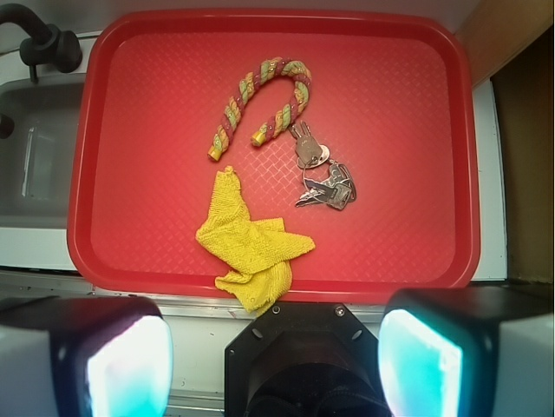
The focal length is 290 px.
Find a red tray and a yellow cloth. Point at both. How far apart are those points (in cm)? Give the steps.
Red tray: pixel (451, 156), depth ~ 30.7 cm
Yellow cloth: pixel (250, 245), depth ~ 28.6 cm
Gap across the image ~ 24.1 cm
Depth gap = 30.7 - 28.6 = 2.1 cm
Total distance = sqrt(gap across the image**2 + depth gap**2) = sqrt(24.1**2 + 2.1**2) = 24.2 cm
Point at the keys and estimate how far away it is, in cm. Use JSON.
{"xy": [325, 188], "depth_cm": 30.5}
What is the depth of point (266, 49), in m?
0.322
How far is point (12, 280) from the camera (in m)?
0.320
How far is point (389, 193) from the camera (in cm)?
30.5
